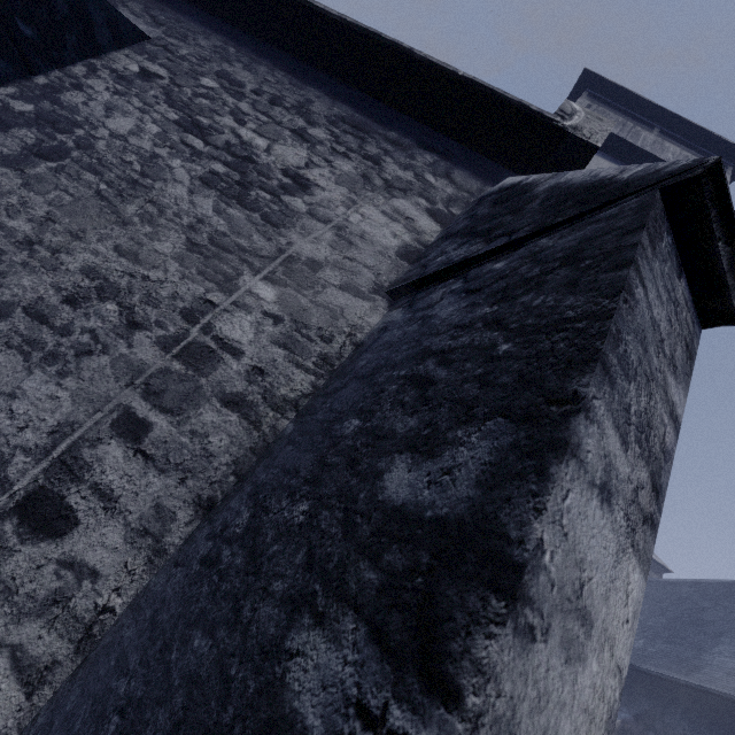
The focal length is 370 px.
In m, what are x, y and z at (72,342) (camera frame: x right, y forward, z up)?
(-1.66, 2.07, 0.14)

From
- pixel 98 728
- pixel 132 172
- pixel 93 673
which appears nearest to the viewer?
pixel 98 728

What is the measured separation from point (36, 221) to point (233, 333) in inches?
62.0

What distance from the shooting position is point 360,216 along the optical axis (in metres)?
2.93

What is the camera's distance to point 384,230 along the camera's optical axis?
2893mm

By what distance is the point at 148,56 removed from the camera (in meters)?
3.55

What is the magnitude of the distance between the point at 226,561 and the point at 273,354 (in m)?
1.20

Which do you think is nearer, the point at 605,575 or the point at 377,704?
the point at 377,704

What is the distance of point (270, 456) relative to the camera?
181cm

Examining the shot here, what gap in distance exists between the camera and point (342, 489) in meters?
1.16

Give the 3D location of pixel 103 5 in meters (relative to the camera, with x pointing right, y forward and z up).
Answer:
(-2.34, 3.26, 3.21)

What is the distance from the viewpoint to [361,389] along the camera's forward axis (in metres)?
1.68

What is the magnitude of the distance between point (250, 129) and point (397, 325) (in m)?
2.51

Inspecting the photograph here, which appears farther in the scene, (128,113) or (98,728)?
(128,113)

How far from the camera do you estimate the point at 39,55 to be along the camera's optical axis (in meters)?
3.10

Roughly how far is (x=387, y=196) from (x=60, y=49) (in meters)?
3.13

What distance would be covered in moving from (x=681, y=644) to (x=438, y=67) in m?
19.2

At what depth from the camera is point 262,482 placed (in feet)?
5.27

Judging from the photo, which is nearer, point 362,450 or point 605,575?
point 605,575

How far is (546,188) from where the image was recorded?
2035mm

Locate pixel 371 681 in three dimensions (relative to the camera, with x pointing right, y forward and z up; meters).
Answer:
(0.01, 0.67, -0.57)

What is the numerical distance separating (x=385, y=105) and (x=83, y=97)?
2706 millimetres

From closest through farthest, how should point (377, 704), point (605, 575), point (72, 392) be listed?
1. point (377, 704)
2. point (605, 575)
3. point (72, 392)
